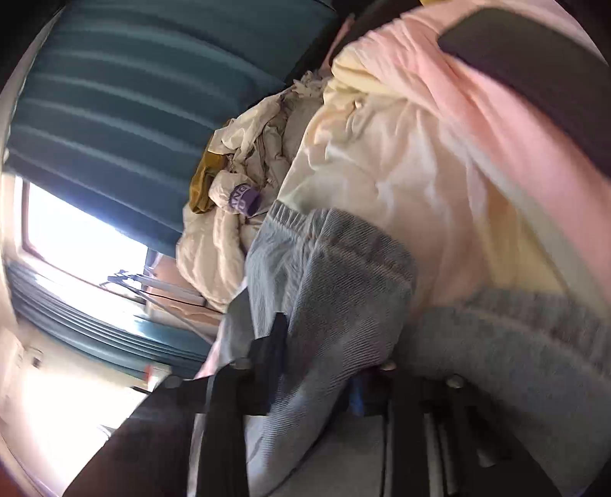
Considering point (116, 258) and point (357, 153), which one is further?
point (116, 258)

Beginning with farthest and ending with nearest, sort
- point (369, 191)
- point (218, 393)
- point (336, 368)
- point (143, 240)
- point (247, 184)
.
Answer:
point (143, 240) > point (247, 184) > point (369, 191) > point (336, 368) > point (218, 393)

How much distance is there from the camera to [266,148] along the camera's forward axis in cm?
65.5

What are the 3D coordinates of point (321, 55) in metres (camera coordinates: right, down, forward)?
(0.072, -0.960, 0.877)

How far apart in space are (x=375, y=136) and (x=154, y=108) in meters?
1.174

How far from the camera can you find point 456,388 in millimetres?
61

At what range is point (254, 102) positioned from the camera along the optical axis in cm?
98.2

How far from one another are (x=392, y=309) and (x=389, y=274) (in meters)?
0.016

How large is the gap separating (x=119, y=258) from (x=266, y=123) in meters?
1.412

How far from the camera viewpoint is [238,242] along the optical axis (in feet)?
2.449

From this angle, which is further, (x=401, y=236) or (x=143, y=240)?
(x=143, y=240)

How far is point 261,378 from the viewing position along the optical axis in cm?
7.7

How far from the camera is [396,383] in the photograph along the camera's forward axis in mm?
69

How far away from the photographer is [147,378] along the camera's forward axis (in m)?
1.324

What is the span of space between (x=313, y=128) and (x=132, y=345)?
1.916 meters

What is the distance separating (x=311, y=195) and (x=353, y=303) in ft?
0.517

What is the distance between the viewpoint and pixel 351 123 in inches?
8.94

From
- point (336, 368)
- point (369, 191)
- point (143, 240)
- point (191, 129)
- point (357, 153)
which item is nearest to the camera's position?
point (336, 368)

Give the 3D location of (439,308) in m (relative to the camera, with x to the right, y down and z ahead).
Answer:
(0.069, 0.031, 0.105)

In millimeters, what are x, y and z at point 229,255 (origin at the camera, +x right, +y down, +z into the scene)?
(-249, 22, 744)

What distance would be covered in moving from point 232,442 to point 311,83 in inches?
38.88

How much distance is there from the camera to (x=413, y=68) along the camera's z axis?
11.9 centimetres

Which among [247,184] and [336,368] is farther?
[247,184]
